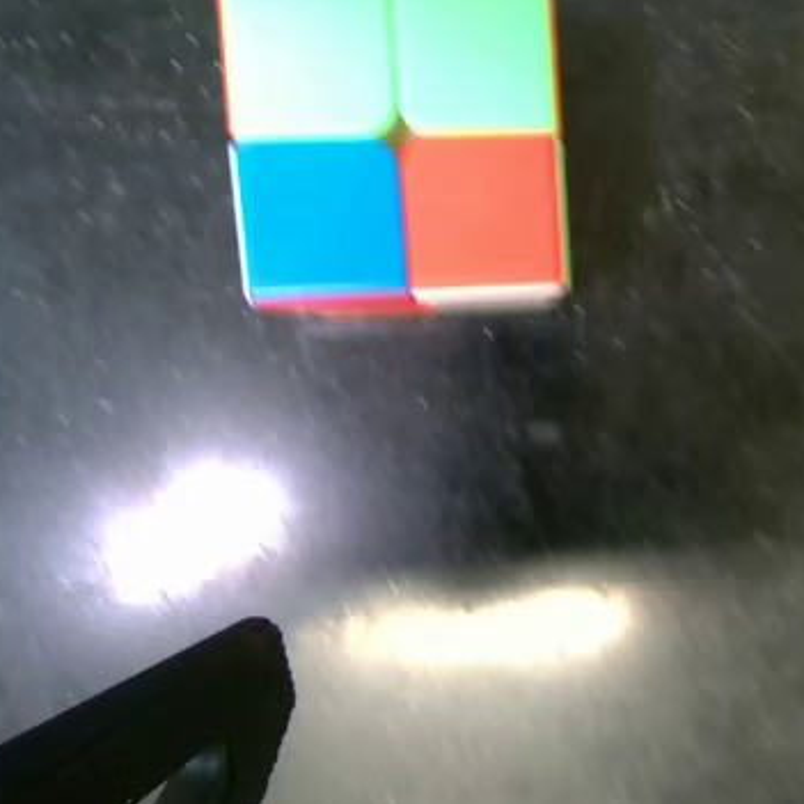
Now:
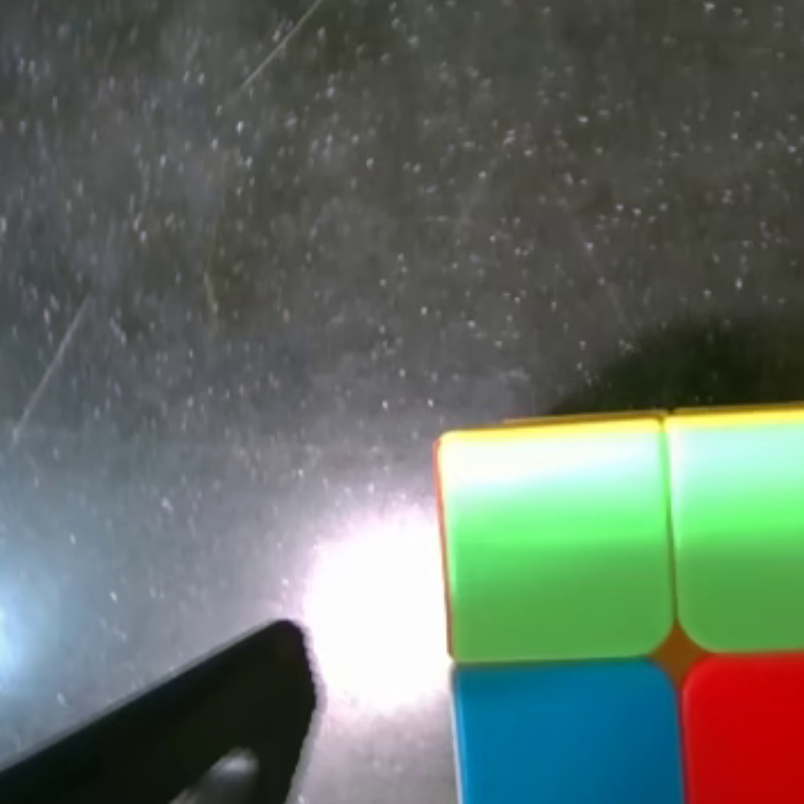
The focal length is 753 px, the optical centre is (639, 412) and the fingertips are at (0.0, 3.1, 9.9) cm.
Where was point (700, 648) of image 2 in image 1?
[413, 132]
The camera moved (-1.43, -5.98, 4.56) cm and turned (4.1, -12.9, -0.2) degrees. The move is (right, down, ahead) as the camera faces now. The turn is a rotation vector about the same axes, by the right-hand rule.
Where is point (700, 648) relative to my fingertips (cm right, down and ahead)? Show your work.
Same point in image 1: (413, 132)
Lens distortion: small
Corrected for the turn = (413, 132) rotated by (-4.1, 12.9, 0.2) degrees = (593, 201)
Shift in y = 201 − 648 = -447 px
Pixels from centre = 201 − 412 = -211 px
Depth = (focal length × move down − pixels from centre × move ahead) ÷ shift = (753 × (-5.98) − (-211) × 4.56) ÷ (-447) = (-4502.94 − (-962.16)) ÷ (-447) = -3540.78 ÷ (-447) = 7.9 cm
Right of the camera = (x − centre x) × depth ÷ focal length = (700 − 639) × 7.9 ÷ 753 = 0.6 cm
Down from the camera = (y − centre y) × depth ÷ focal length = (648 − 412) × 7.9 ÷ 753 = 2.5 cm
From the fingertips = (right, down, depth) − fingertips = (0.6, 2.5, 7.9) − (0.0, 3.1, 9.9) = (0.6, -0.6, -2.0) cm
Between the fingers? maybe
